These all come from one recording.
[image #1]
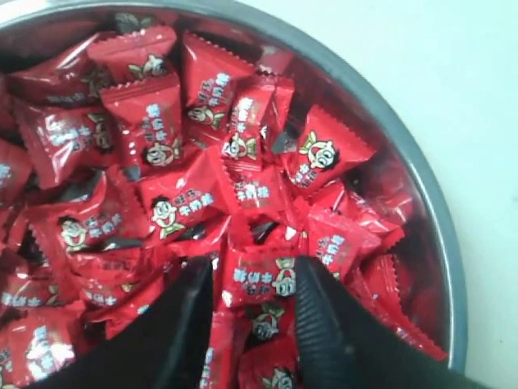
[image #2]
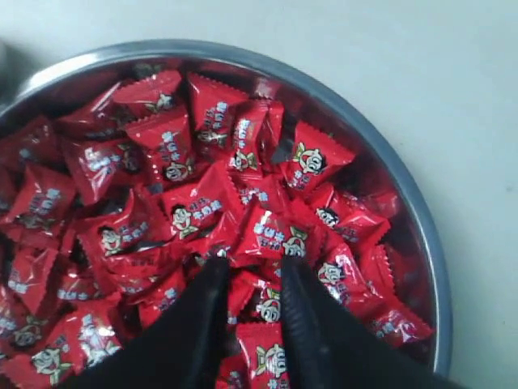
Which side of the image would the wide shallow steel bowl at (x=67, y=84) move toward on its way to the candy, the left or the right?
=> Right.
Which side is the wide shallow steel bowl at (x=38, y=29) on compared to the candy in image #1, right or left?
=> Left.
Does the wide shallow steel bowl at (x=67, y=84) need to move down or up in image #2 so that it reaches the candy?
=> Down.
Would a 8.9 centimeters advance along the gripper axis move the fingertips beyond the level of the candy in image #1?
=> Yes.
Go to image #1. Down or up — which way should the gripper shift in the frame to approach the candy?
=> Up.
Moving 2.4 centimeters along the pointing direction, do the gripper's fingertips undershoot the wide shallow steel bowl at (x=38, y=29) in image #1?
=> Yes.
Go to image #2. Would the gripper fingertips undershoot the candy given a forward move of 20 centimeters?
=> No.
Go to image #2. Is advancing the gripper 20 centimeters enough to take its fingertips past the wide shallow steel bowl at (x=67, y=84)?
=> Yes.
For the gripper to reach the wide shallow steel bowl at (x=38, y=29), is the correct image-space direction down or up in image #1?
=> Up.
